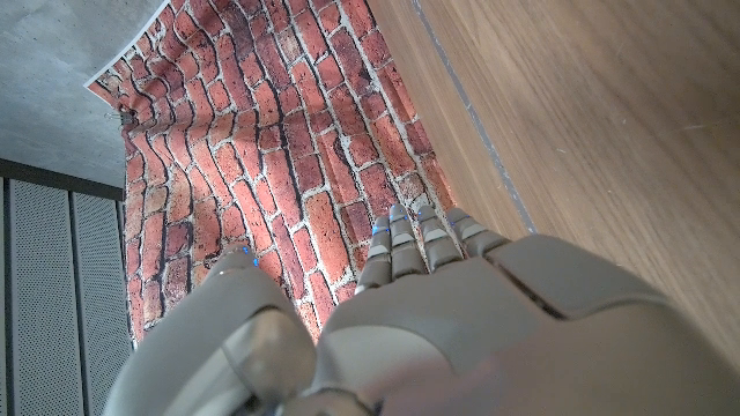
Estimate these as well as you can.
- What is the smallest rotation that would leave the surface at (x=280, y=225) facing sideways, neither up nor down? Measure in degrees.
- 34°
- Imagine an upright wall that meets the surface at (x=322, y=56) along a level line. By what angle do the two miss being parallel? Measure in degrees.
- 9°
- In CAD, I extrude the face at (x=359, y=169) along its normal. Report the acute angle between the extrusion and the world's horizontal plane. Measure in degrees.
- 6°
